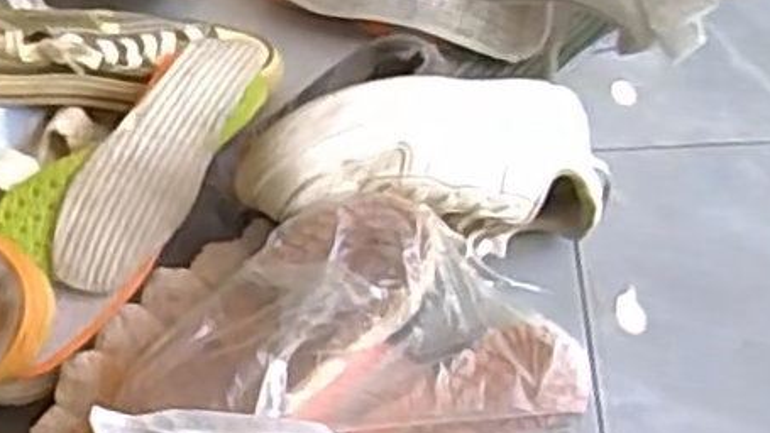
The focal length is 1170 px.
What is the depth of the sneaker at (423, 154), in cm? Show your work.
Edge pixels: (236, 164), (607, 176)
Physical span parallel to the image plane: about 23.4 cm
Apparent span = sqrt((607 - 236)^2 + (176 - 164)^2) = 371 px
Depth = focal length * physical span / apparent span = 1170 * 23.4 / 371 = 73.8 cm
